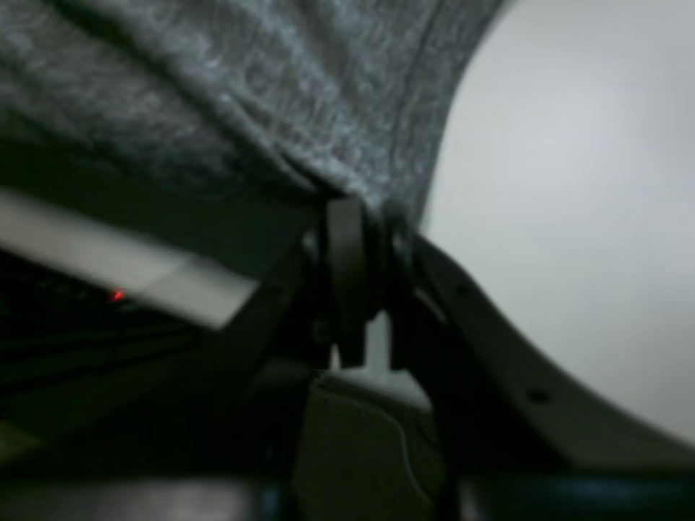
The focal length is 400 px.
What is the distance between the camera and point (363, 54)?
0.126 m

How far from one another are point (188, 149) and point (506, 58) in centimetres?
11.8

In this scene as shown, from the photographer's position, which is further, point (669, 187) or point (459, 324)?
point (669, 187)

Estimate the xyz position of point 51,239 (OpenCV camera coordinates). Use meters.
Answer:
(-0.099, -0.007, 0.138)

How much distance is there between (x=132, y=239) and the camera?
138 millimetres

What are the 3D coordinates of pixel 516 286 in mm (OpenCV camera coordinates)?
(59, 9, 136)

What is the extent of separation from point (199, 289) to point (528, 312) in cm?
11.3

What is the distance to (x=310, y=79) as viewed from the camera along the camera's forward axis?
12.4 cm

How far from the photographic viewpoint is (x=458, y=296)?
79 millimetres

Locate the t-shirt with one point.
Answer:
[268, 86]

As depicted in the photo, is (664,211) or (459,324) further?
(664,211)

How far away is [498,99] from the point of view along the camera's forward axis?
144 millimetres

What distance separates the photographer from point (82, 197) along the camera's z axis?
14.0cm

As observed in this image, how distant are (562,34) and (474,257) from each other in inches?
3.73

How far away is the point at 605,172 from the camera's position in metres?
0.141

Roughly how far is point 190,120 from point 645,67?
16.7 cm

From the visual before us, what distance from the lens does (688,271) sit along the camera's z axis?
0.136 meters
